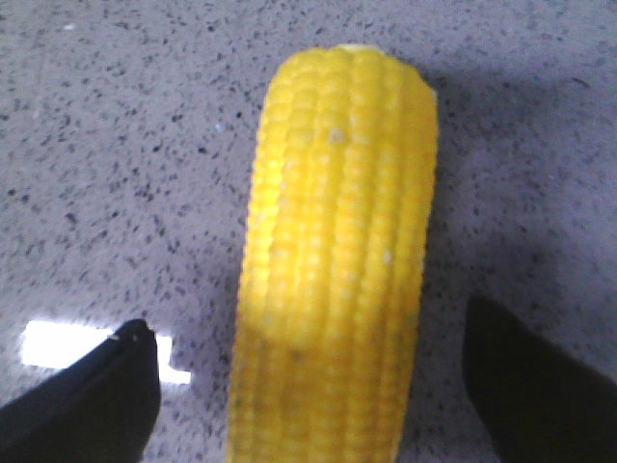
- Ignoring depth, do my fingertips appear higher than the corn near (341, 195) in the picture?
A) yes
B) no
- B
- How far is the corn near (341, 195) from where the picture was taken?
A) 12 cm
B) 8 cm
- A
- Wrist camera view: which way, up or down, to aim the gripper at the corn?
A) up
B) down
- A
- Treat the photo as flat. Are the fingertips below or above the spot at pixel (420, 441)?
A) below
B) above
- B
